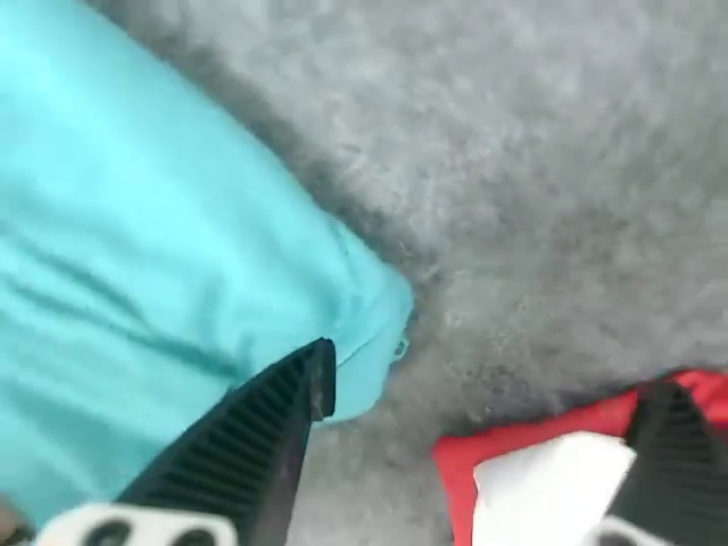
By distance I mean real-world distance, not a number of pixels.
What distance is there between the point at x=129, y=251 and the point at x=63, y=214? 2.3 centimetres
What's the camera depth reading for the point at x=71, y=383? 19.1 centimetres
Camera-to-point at x=457, y=106 range? 15.8 centimetres
Tell me the distance from the camera to the point at x=482, y=428. 20.8 centimetres
How far does the camera sit from the point at x=464, y=48? 15.1 centimetres
What's the distance between the point at x=482, y=428 and the point at x=158, y=195? 14.9 centimetres
